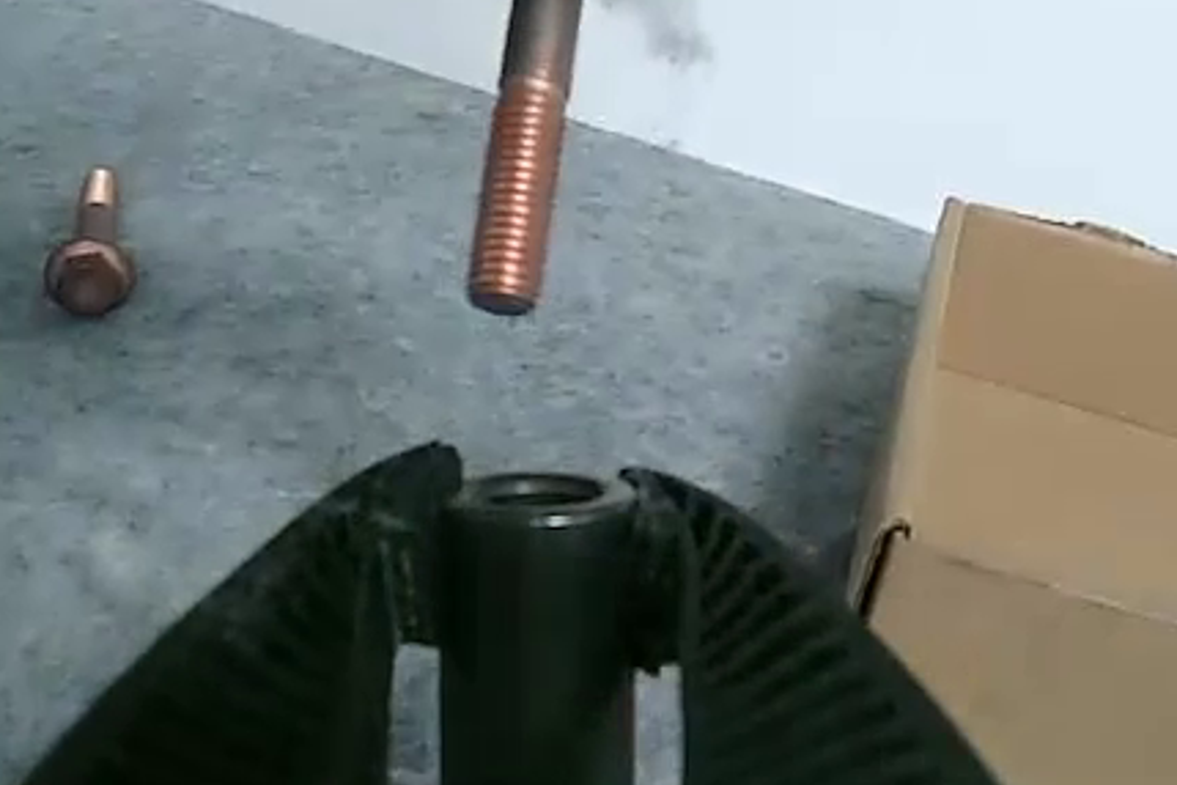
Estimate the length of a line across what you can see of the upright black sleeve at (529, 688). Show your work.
Physical size ≈ 1.8 cm
Opposite edges: (439, 688), (634, 689)
Size in pixels = √((634 − 439)² + (689 − 688)²) = 195 px
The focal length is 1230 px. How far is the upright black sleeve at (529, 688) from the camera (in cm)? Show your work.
Distance from the camera = focal length × physical size ÷ size in pixels = 1230 × 1.8 ÷ 195 = 11.4 cm
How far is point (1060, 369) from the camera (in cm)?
33.2
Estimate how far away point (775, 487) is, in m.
0.289
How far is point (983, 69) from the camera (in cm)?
41.2
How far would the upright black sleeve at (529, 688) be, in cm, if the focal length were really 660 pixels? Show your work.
Distance from the camera = focal length × physical size ÷ size in pixels = 660 × 1.8 ÷ 195 = 6.1 cm
